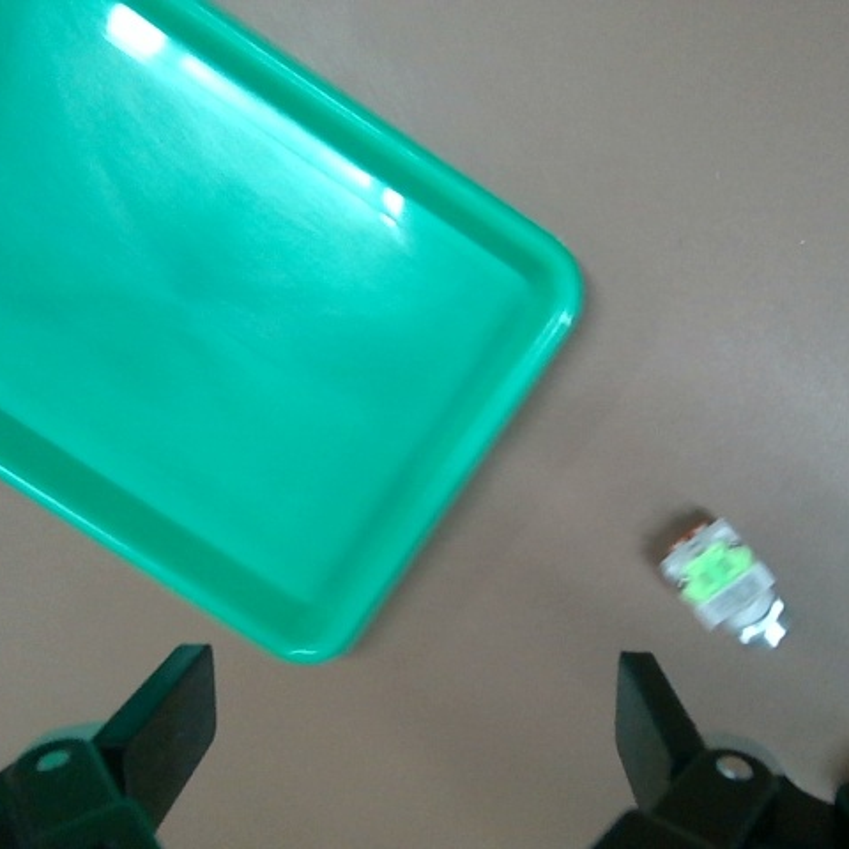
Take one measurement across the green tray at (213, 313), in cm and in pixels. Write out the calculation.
Actual span ≈ 24.7 cm
Edges: (17, 487), (294, 66)
Apparent span = sqrt((294 - 17)^2 + (487 - 66)^2) = 504 px
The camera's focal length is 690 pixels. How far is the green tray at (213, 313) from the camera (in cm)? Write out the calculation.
Distance from the camera = focal length * actual span / apparent span = 690 * 24.7 / 504 = 33.8 cm
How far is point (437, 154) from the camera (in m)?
0.316
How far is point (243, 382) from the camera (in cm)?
34.9
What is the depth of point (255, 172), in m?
0.325
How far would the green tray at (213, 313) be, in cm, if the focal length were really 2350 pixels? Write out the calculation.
Distance from the camera = focal length * actual span / apparent span = 2350 * 24.7 / 504 = 115.2 cm
